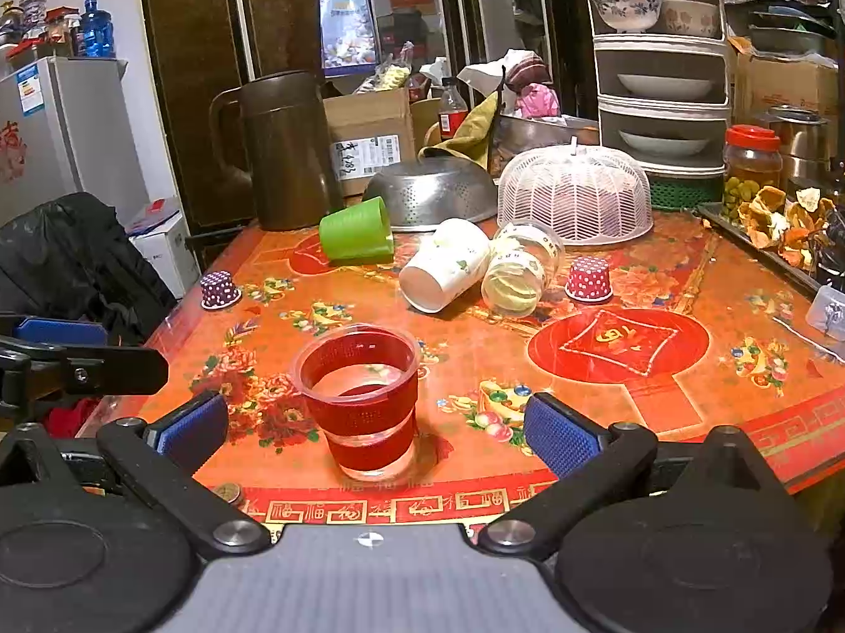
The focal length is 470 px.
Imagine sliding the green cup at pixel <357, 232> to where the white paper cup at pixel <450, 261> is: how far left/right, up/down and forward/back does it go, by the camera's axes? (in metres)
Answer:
0.093 meters right, 0.041 meters down, 0.136 meters back
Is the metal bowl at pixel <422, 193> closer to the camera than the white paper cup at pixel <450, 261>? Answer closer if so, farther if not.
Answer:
farther
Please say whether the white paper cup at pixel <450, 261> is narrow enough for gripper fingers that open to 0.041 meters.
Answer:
no
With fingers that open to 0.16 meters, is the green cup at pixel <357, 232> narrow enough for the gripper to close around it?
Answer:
yes
